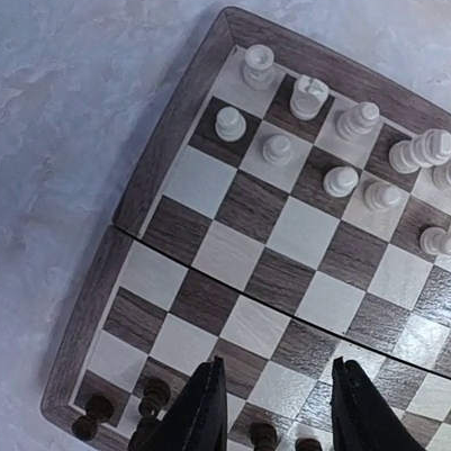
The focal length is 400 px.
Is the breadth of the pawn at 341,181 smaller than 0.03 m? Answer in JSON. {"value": true}
